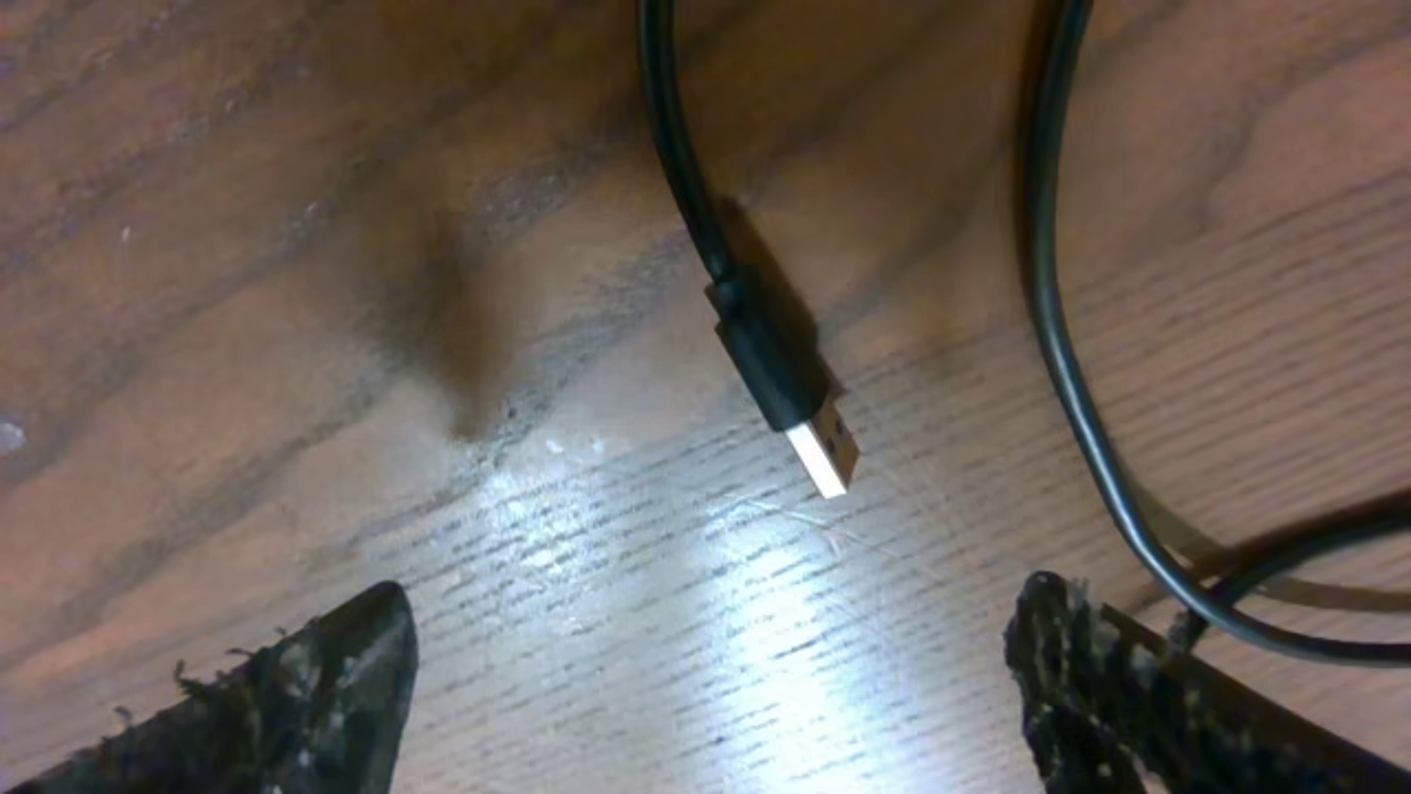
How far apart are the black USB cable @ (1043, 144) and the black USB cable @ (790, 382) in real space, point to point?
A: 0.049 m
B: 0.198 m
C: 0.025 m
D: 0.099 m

A

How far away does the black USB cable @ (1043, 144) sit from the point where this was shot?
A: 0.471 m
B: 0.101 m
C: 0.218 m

B

